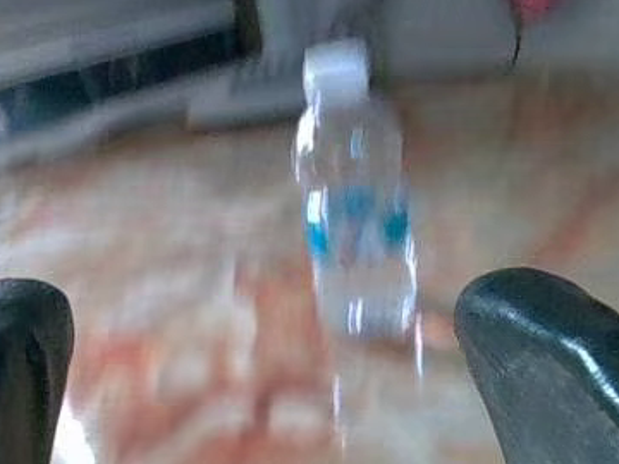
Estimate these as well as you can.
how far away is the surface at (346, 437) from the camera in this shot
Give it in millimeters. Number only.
277

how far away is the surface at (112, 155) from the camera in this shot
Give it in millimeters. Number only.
788

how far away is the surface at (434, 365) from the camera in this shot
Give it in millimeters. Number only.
311

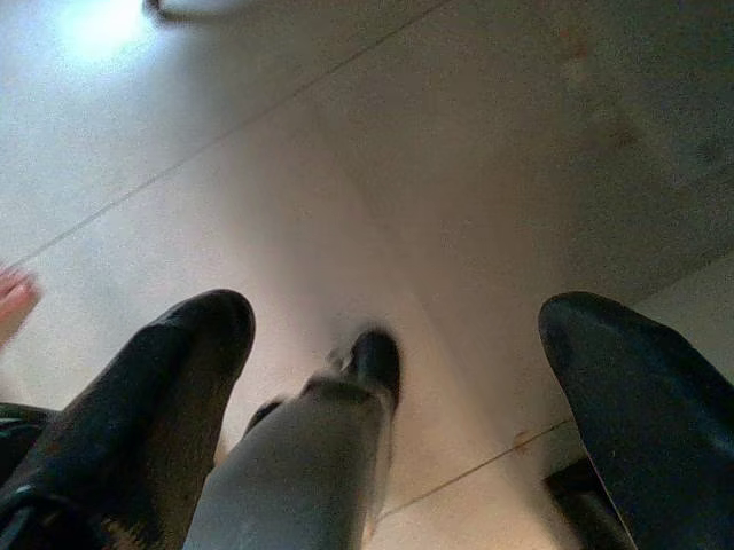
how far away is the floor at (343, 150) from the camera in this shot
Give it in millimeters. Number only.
607

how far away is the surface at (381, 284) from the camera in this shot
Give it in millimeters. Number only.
615

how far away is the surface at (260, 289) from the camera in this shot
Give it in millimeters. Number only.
638

